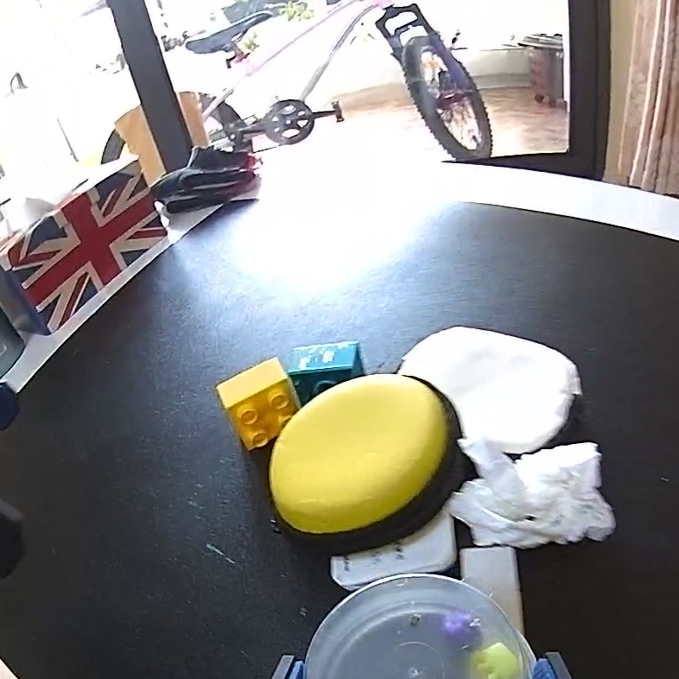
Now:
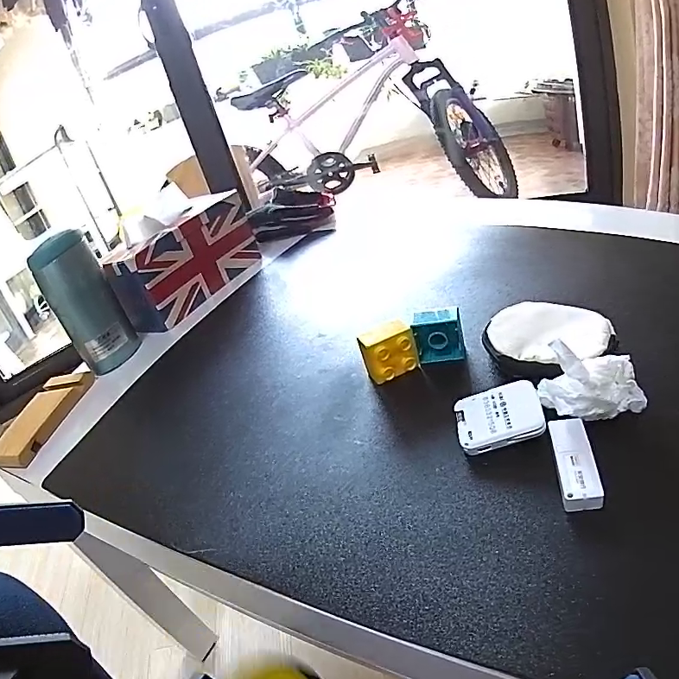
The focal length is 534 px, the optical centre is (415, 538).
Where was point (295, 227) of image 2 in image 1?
[211, 196]
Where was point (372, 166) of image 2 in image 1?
[336, 114]
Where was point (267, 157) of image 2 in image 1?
[221, 104]
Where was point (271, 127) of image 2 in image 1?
[228, 72]
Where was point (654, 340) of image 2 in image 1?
[629, 394]
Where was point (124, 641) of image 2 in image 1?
hidden
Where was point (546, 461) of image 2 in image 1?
hidden
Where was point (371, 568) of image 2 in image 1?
out of view
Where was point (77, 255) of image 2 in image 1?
out of view
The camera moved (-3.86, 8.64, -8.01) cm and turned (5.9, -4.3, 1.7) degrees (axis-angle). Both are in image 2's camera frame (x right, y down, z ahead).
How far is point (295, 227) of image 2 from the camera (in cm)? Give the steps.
In image 1: (211, 196)
Lens distortion: too large to triangulate
Estimated depth ≈ 57.3 cm
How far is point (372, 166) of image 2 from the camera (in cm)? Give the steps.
In image 1: (336, 114)
Lens distortion: too large to triangulate
Estimated depth ≈ 146.5 cm
